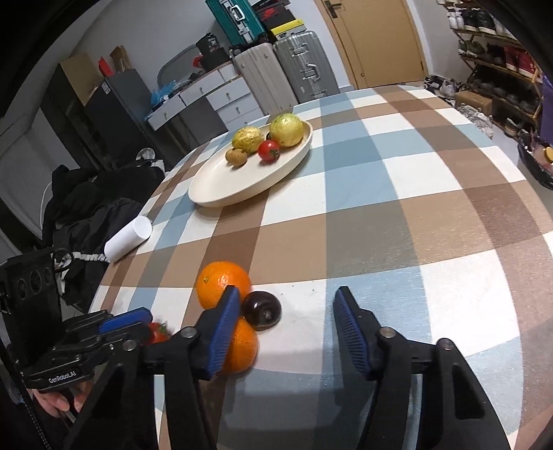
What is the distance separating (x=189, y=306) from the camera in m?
0.19

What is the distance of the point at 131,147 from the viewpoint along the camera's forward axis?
166.8 centimetres

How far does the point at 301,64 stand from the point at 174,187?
156.6 cm

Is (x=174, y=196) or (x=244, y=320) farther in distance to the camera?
(x=174, y=196)

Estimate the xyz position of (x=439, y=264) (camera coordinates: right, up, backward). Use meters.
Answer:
(0.105, -0.017, -0.118)

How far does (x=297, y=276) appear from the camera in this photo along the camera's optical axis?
162 mm

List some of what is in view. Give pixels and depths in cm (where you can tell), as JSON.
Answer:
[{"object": "white paper roll", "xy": [128, 238], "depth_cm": 30.7}, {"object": "dark cherry", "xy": [261, 309], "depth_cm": 13.3}, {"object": "oranges", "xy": [221, 284]}]

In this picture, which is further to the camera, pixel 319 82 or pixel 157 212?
pixel 319 82

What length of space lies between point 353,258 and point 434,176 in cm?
12.2

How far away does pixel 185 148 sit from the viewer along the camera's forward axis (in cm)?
206.3

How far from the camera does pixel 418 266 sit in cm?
12.5

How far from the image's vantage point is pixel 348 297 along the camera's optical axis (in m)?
0.11

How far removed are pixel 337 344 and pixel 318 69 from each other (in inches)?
73.56

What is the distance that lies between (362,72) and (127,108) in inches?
95.23

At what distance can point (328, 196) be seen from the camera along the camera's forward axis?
0.669ft

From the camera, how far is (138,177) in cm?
72.2

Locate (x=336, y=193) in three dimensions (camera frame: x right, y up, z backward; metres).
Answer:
(0.049, 0.045, -0.202)

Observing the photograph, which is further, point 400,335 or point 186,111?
point 186,111
